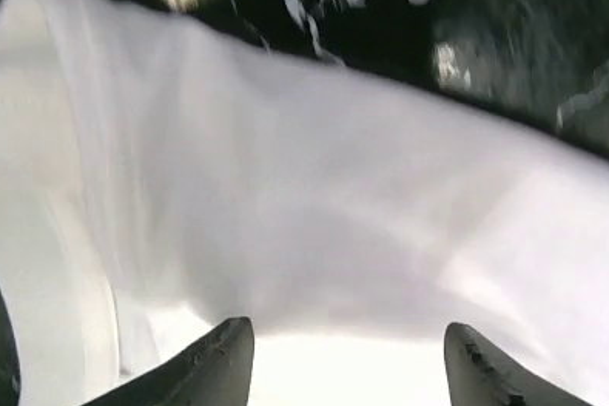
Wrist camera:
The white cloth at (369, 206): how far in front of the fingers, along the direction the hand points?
3.1 cm
